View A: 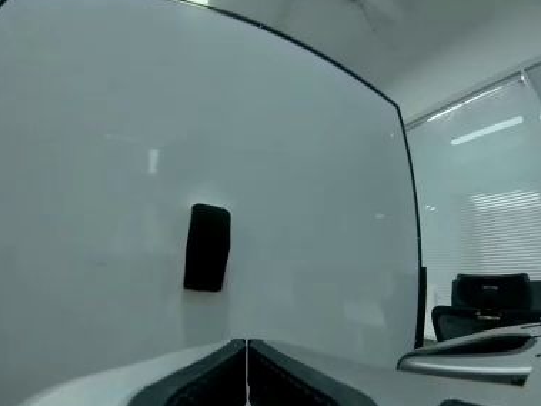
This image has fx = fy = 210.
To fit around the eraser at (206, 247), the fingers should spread 5.4 cm.
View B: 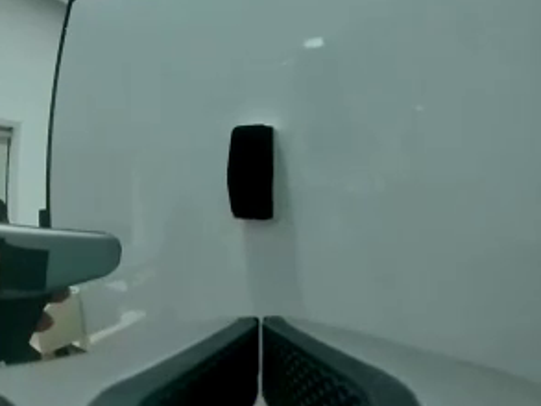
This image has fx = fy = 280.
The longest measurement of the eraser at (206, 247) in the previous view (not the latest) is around 10.8 cm.
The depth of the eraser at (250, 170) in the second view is 31.7 cm.
